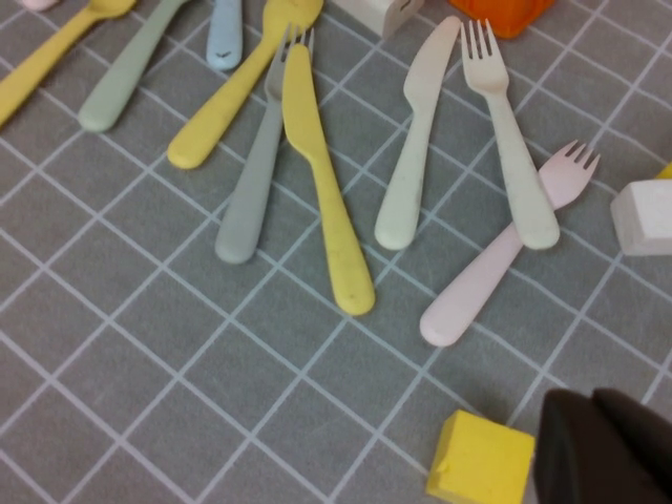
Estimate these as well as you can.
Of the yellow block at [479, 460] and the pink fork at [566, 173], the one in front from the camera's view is the yellow block.
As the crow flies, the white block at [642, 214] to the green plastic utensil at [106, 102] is 11.8 inches.
